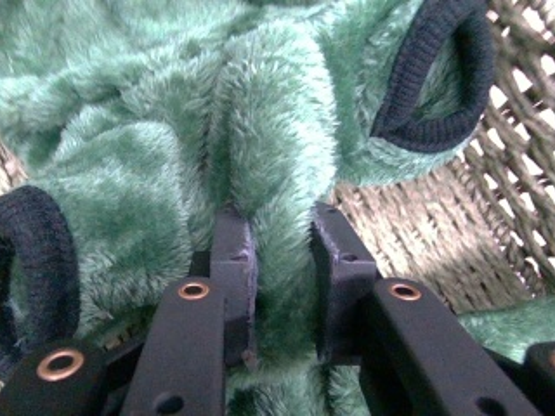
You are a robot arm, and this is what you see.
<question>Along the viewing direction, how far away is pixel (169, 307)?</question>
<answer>Looks like 2.6in.</answer>
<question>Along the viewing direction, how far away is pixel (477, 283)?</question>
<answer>Looks like 6.5in.</answer>
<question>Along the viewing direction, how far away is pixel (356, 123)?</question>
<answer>Looks like 5.2in.</answer>
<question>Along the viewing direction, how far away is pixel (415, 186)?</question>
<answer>Looks like 6.6in.</answer>
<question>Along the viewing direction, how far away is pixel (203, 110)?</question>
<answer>Looks like 4.1in.</answer>
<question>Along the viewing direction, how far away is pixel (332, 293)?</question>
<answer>Looks like 3.1in.</answer>
